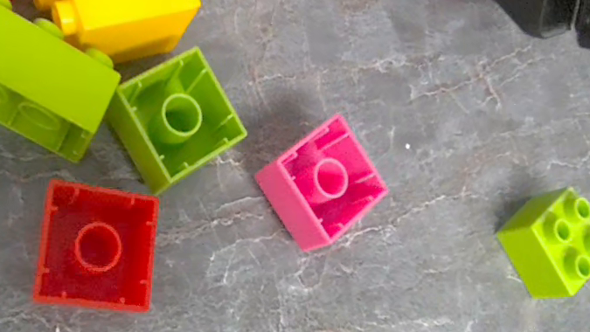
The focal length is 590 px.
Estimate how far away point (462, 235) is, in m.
0.245
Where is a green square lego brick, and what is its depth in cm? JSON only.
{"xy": [552, 239], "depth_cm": 23.4}
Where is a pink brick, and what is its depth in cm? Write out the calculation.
Location: (319, 184)
Edges: (280, 217), (365, 156)
Size in the image = √((365 − 280)² + (217 − 156)²) = 105 px
Physical size ≈ 3.7 cm
Distance = focal length × physical size / size in the image = 590 × 3.7 / 105 = 20.8 cm
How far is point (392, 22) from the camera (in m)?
0.254
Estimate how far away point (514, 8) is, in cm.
22.8
